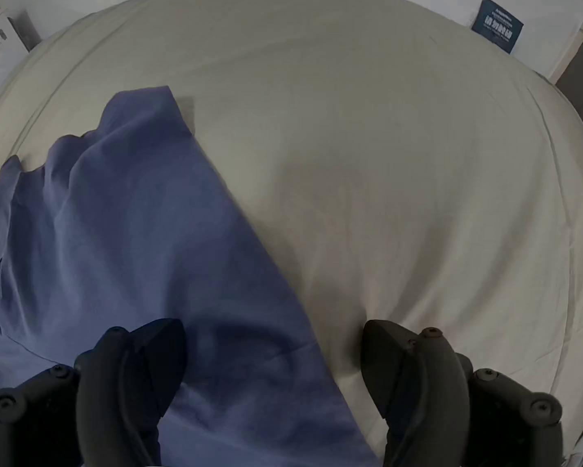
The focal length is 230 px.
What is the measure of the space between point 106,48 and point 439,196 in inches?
16.01

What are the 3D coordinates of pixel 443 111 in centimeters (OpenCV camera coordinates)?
(12.5, -9.5, 14.5)

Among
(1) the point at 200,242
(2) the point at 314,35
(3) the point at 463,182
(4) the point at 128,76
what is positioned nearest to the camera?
(1) the point at 200,242

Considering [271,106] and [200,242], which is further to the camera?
[271,106]

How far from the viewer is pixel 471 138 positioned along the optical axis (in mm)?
138

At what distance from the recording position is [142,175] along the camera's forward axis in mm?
116

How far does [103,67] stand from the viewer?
0.154m

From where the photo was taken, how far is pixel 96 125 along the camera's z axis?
0.123m

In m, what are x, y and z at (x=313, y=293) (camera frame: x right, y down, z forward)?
(0.010, 0.026, 0.099)

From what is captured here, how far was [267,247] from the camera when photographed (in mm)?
105

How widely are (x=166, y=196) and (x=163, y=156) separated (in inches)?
1.17

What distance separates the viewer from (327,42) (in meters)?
0.167

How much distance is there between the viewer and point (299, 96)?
0.445 feet

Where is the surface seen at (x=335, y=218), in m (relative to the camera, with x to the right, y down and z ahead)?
(0.021, -0.007, 0.110)

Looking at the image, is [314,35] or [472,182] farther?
[314,35]

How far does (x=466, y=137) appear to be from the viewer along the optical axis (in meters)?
0.138

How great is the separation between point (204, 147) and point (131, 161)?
0.164 ft

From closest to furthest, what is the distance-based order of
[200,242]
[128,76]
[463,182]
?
1. [200,242]
2. [463,182]
3. [128,76]

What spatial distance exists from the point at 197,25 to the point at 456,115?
0.285 m

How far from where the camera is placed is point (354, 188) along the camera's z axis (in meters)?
0.116

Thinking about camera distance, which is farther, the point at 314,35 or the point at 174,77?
the point at 314,35

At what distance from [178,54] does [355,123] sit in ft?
0.572

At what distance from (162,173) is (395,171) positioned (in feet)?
0.438
